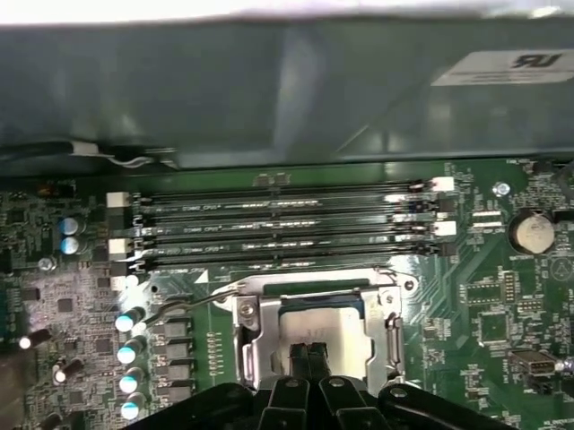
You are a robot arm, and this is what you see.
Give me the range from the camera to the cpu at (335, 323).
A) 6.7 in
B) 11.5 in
A)

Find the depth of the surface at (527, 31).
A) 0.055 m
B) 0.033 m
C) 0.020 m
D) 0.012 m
A)

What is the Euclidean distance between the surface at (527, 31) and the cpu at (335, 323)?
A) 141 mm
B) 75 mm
A)

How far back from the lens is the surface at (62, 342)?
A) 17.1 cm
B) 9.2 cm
A)

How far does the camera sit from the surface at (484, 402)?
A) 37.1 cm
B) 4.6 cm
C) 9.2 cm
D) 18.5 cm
D)

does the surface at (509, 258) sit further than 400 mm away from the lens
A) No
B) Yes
A)

